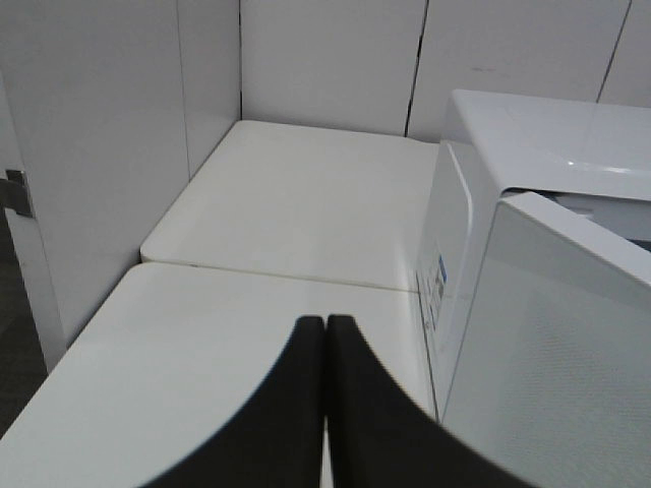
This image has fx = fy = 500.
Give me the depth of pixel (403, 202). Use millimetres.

840 mm.

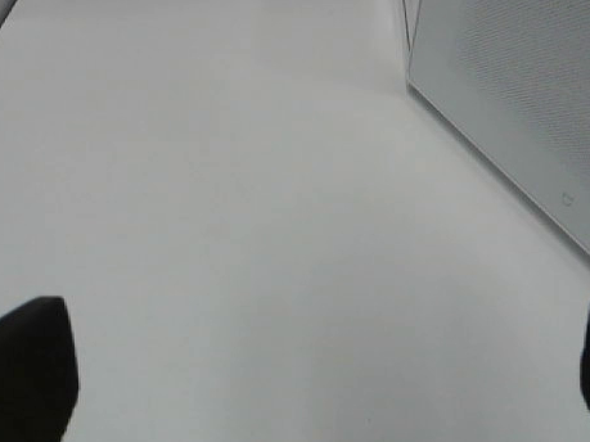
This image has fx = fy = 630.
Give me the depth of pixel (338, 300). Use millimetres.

407 mm.

